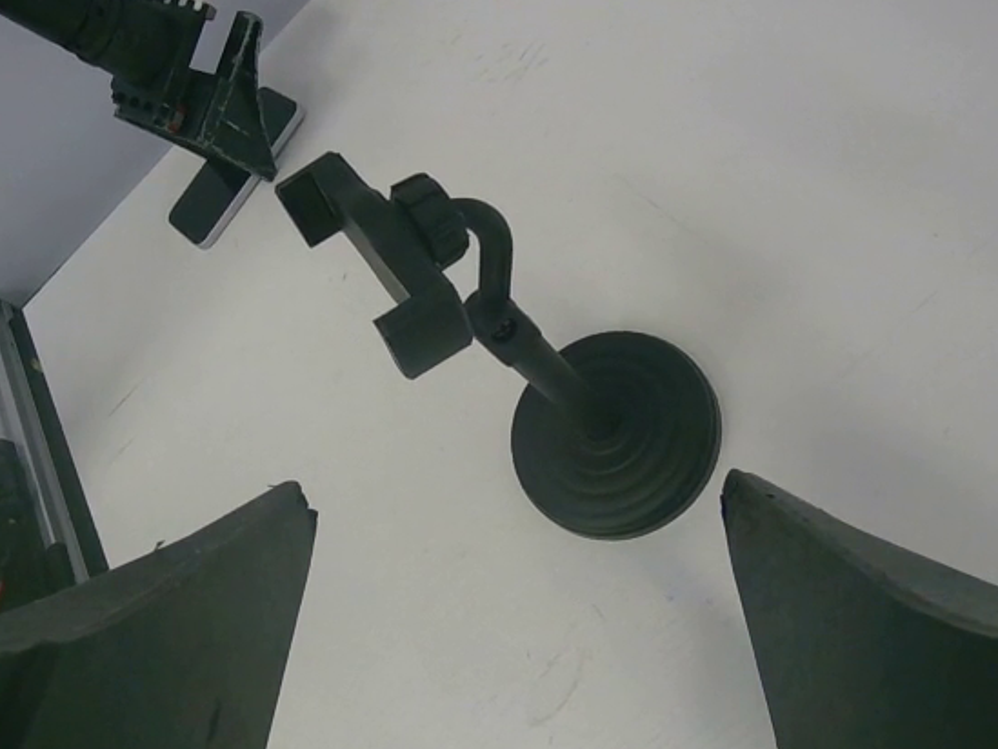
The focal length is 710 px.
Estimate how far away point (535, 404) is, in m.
0.394
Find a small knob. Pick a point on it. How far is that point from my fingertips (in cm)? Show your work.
Where the fingertips would meet: pixel (517, 495), depth ≈ 14.9 cm
Small knob: pixel (419, 193), depth ≈ 20.2 cm
Ahead = object depth − fingertip depth = 20.2 − 14.9 = 5.3 cm
Right of the fingertips ≈ -2.9 cm
Down from the fingertips ≈ -8.0 cm
Distance = √(ahead² + right² + down²) = √(5.3² + (-2.9)² + (-8.0)²) = 10.0 cm
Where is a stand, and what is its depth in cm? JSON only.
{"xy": [617, 420], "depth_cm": 36.2}
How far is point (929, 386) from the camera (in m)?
0.325
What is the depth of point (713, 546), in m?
0.341
